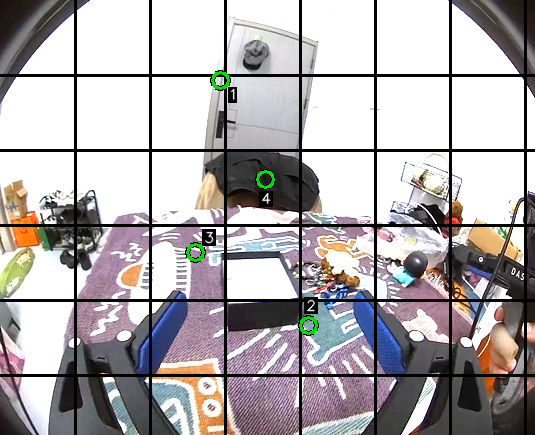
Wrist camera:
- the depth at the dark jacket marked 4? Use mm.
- 810 millimeters
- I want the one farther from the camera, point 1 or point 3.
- point 1
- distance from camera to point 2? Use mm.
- 293 millimeters
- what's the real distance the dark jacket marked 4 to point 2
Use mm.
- 633 millimeters
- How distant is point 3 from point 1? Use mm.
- 1554 millimeters
